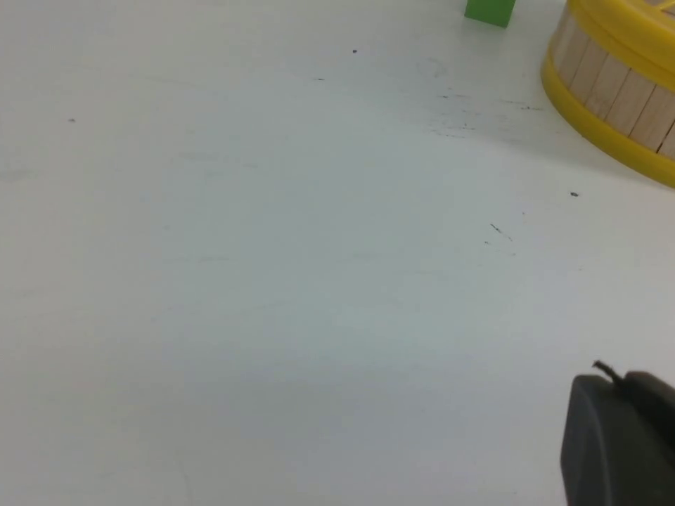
Would you say the point at [306, 424] is behind the point at [93, 269], depth-wise, from the camera's view?
Options: Yes | No
Answer: No
What depth does the camera see the point at [18, 225] at?
Options: 680 mm | 431 mm | 273 mm | 173 mm
Answer: 273 mm
What's the as-the-crow-flies distance from the point at [637, 285] to the point at [306, 424]?
Options: 179 mm | 366 mm | 752 mm | 1542 mm
Answer: 179 mm
How far does the camera sit from the point at [97, 248]?
Options: 270 mm | 455 mm
Answer: 270 mm
What's the depth of the point at [637, 285] in this frame?
Options: 147 mm | 615 mm | 300 mm
Answer: 300 mm
Tell me the distance between the camera and the point at [375, 318].
Options: 432 mm | 264 mm | 1161 mm | 708 mm
Answer: 264 mm
need distance the point at [18, 225] to the point at [375, 318]
Options: 78 mm | 303 mm | 154 mm | 40 mm
Answer: 154 mm
Report the depth value at the point at [479, 341].
Options: 495 mm | 932 mm | 262 mm
Answer: 262 mm
